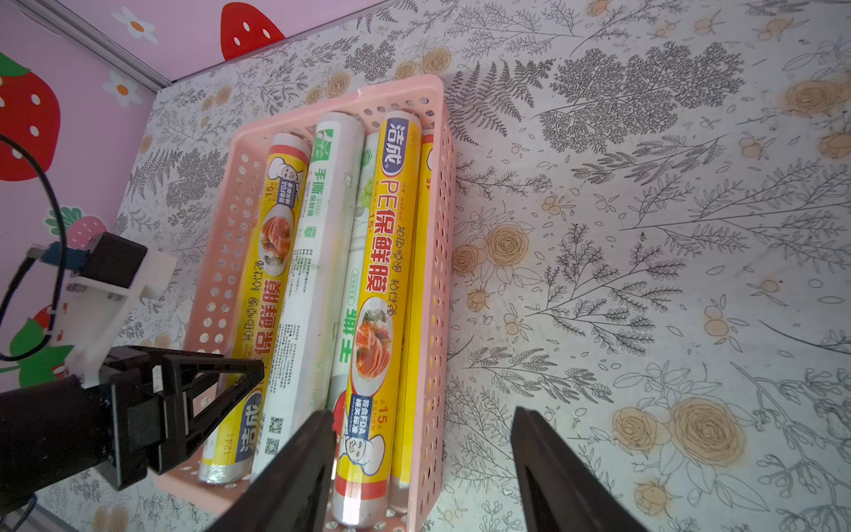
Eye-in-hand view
> gripper pushed 41 centimetres where it points... still short of the pink basket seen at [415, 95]?
no
> Work out how much the end effector should move sideways and vertically to point at the pink basket. Measure in centimetres. Just the number. Count right and up as positive.
(-0.7, 9.3)
